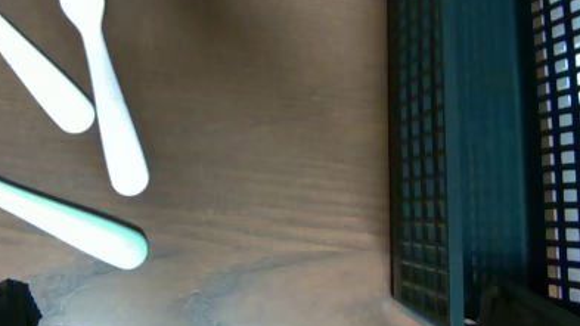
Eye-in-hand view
The lateral offset of the black basket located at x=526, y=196 from the gripper fingertips is 189 mm right.
The distance between the lens and the black basket is 329 mm.
